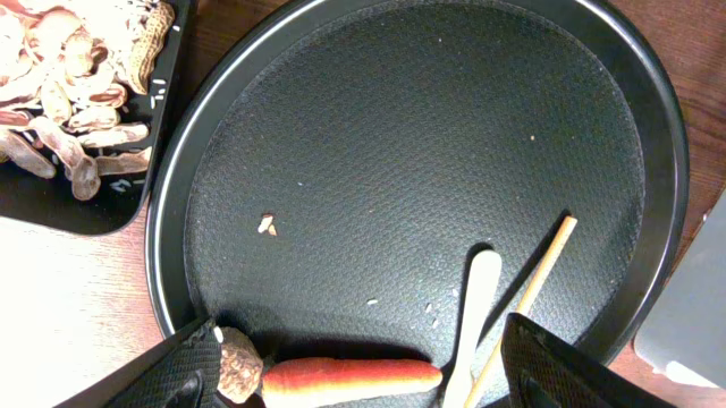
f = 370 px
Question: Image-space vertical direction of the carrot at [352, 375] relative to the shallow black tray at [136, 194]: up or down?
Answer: Down.

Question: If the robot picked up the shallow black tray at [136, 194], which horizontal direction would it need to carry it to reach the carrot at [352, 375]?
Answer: Right.

